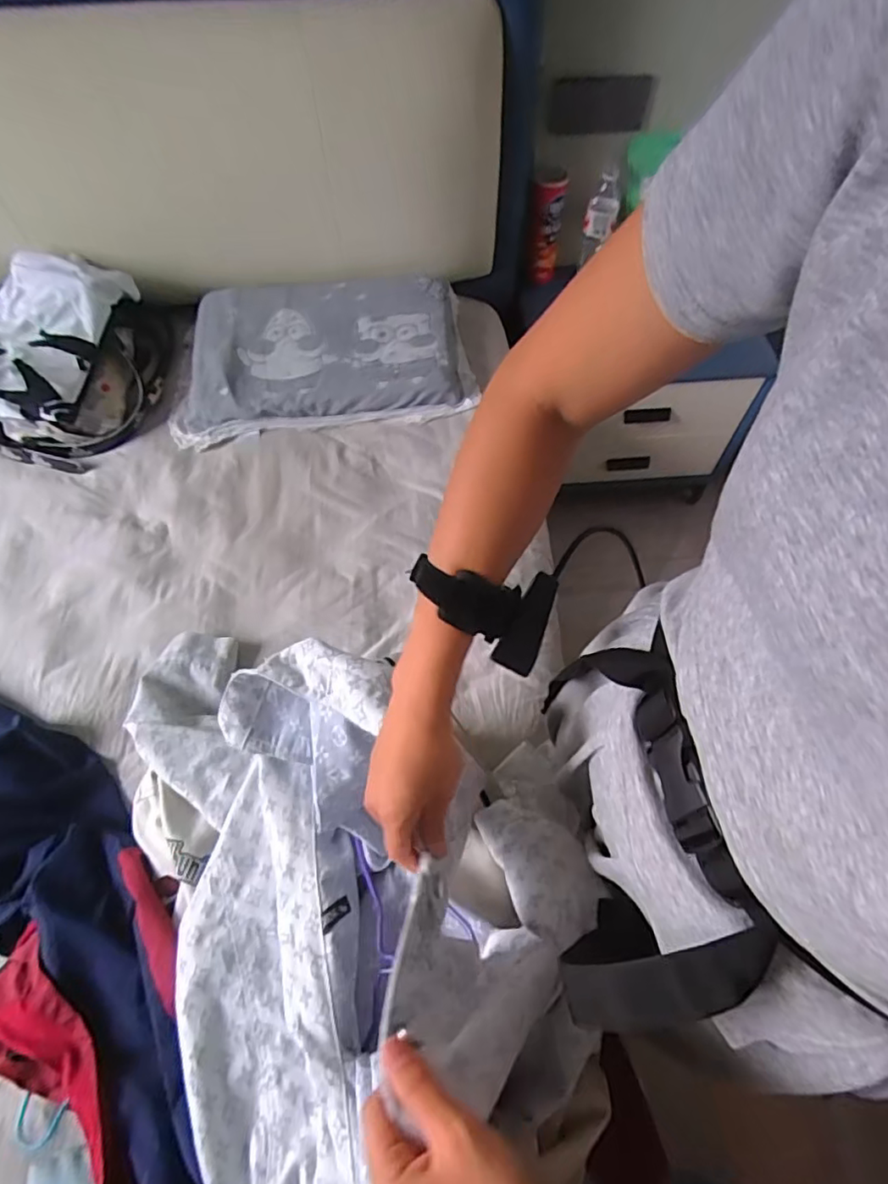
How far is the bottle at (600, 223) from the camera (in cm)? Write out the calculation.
Edge pixels: (606, 171), (582, 266)
Real size ~ 20.8 cm
Apparent size = sqrt((606 - 582)**2 + (266 - 171)**2) = 98 px
Focal length ~ 580 px
Depth = focal length * real size / apparent size = 580 * 20.8 / 98 = 123.1 cm
